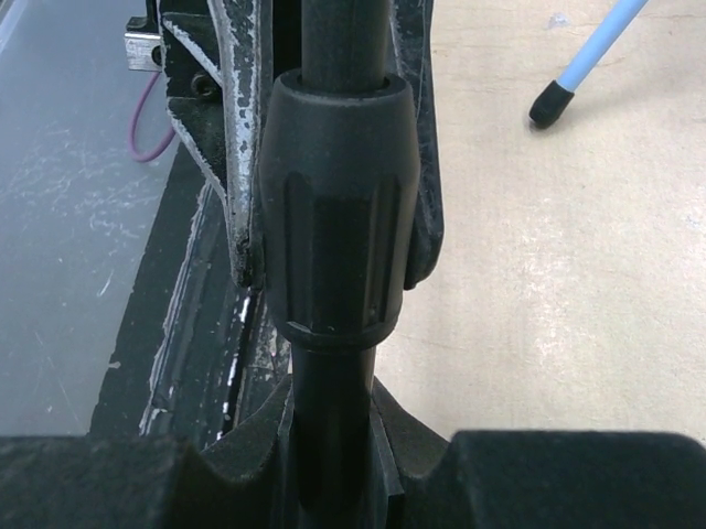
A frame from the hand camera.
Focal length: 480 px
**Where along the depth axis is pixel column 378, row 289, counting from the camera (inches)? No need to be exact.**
3

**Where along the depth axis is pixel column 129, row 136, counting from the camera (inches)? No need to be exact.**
19

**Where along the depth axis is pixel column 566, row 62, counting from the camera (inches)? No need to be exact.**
14

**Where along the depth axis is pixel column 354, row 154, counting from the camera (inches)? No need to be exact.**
3

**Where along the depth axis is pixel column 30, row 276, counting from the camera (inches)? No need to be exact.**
17

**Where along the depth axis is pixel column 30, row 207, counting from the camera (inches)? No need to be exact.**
19

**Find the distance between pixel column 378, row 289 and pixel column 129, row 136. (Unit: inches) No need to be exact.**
19

